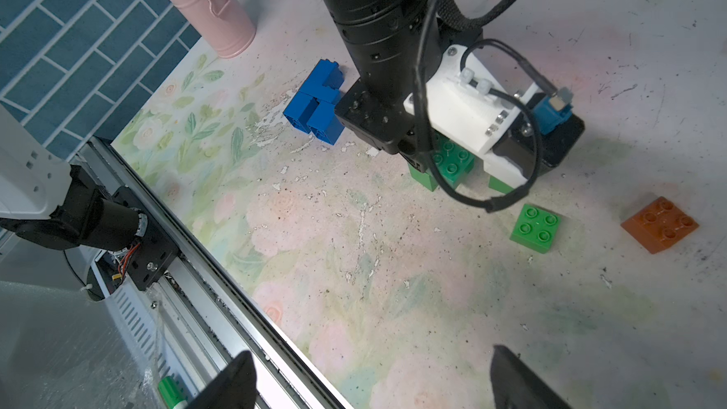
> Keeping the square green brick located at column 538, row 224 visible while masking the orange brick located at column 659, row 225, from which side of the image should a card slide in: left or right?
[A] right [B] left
A
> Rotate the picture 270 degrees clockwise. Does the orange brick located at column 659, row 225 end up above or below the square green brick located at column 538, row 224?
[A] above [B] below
A
